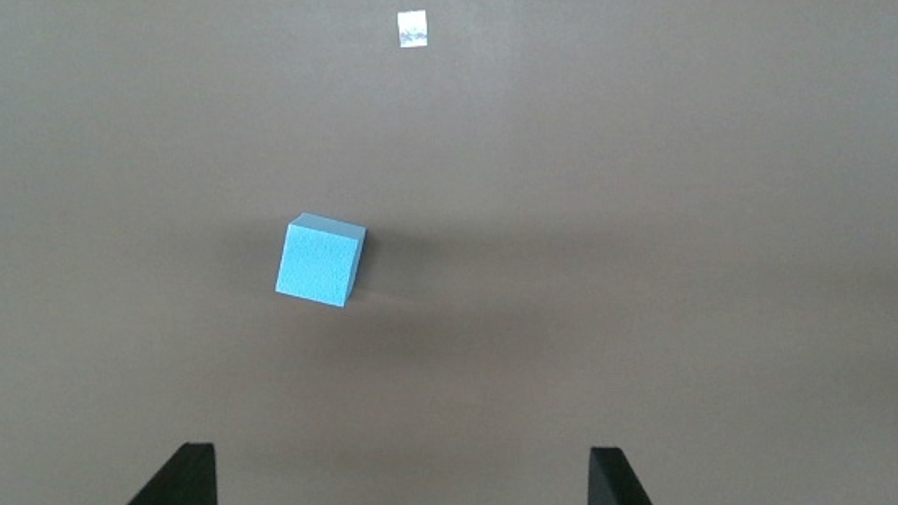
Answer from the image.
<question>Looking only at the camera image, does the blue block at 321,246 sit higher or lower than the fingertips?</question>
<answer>higher</answer>
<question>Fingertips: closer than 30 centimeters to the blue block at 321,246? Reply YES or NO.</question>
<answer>NO</answer>
